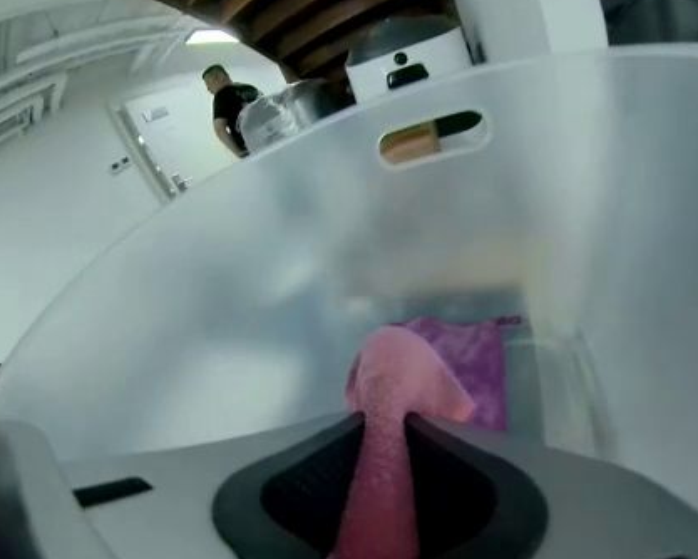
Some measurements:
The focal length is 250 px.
How far into the scene is point column 189, row 158, counting from the camera, in centimeters? 235.4 cm.
Seen from the camera, which is farther off, point column 310, row 69 or point column 436, row 141? Point column 310, row 69 is further.
Work out how far point column 419, row 148 is from the camera's viewpoint. [centimeters] About 80.8 cm from the camera.
Could you estimate how far point column 424, row 76 is from the camera, in centimeters? 79.1 cm.
How much distance separates the camera from point column 302, row 97, in centimeters? Depth: 116.7 cm.
Find the depth of point column 434, row 71. [centimeters] Point column 434, row 71 sits about 76.9 cm away.
